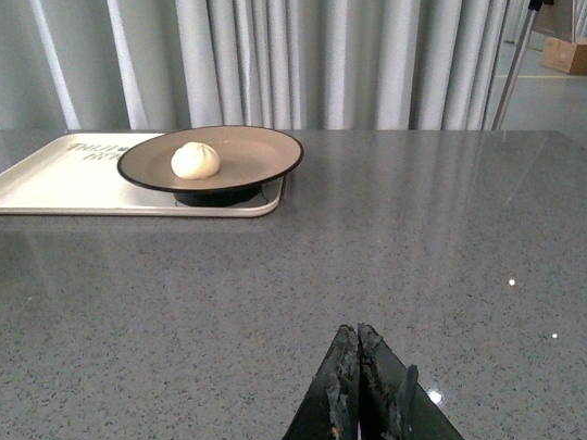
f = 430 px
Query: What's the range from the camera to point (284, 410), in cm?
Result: Its depth is about 26.8 centimetres.
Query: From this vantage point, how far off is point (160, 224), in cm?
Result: About 49.0 centimetres.
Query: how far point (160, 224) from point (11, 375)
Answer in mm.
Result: I get 221 millimetres.
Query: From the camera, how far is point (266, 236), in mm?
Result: 465 millimetres from the camera.
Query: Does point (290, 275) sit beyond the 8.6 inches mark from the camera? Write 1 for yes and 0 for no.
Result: 1
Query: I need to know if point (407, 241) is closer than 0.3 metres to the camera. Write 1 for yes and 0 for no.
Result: 0
